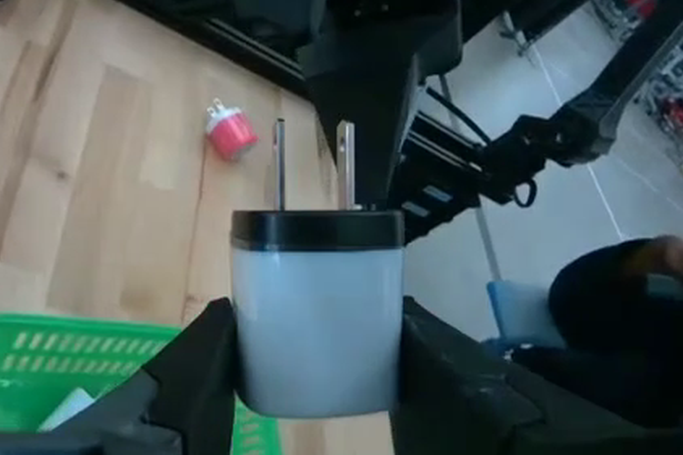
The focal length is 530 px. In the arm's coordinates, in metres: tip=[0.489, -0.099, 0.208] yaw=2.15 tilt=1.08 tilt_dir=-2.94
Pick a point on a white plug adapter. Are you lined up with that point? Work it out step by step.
White plug adapter: pixel (318, 316)
Going straight down, the gripper lands at: (312, 319)
Gap right in the image ~ -0.015 m
Gap up in the image ~ -0.012 m
Image right, in the arm's axes = (cos(yaw), sin(yaw)) = (cos(2.15), sin(2.15)) = (-0.547, 0.837)
Image up, in the arm's axes = (-sin(yaw), cos(yaw)) = (-0.837, -0.547)
Move = gap right * image right + gap up * image up = -0.015 * (-0.547, 0.837) + (-0.012) * (-0.837, -0.547) = (0.018, -0.006) m
Goal = tip + move = (0.489, -0.099) + (0.018, -0.006) = (0.507, -0.105) m
Distance to move = sqrt(0.018**2 + (-0.006)**2) = 0.019 m
Lined up (within 0.02 m)? 0.019 < 0.02, so yes
